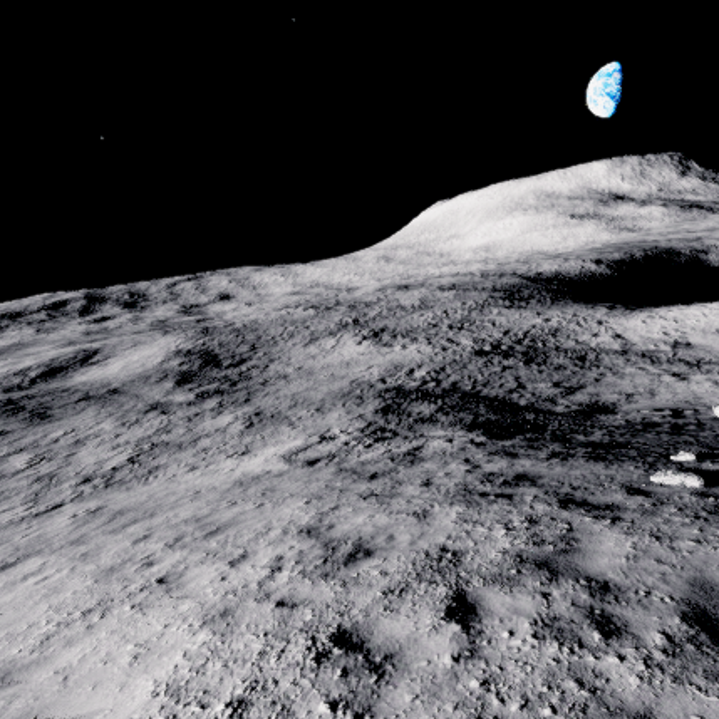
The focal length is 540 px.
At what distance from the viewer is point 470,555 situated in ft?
20.3

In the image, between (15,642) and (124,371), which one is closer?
(15,642)

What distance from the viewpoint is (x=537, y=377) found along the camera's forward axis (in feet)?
107

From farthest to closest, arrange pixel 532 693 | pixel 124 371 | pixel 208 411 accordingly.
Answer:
pixel 124 371
pixel 208 411
pixel 532 693

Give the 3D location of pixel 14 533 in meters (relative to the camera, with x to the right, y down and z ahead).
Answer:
(-9.34, 4.68, 15.46)

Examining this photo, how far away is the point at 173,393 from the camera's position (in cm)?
4469

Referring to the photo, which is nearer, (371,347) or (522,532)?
(522,532)

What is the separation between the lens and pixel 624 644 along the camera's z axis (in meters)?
3.94

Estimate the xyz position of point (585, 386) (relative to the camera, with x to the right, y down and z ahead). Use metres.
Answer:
(12.43, 1.44, 28.96)

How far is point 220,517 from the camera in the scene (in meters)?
11.6

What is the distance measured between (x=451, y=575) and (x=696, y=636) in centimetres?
235

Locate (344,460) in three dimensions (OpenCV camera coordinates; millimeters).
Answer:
(-425, 3060, 16834)

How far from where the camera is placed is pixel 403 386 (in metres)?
34.6

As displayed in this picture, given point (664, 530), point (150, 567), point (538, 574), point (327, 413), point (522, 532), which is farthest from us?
point (327, 413)

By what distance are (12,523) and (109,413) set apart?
22.4 m

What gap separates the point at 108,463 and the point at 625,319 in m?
43.3

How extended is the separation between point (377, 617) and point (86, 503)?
51.6 ft

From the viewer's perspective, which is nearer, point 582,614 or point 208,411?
point 582,614

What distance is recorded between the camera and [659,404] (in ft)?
69.9

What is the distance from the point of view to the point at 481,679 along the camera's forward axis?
385 centimetres

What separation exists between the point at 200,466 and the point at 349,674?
58.0ft

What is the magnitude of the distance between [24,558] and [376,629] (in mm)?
10493

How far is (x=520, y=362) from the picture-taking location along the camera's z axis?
3821cm
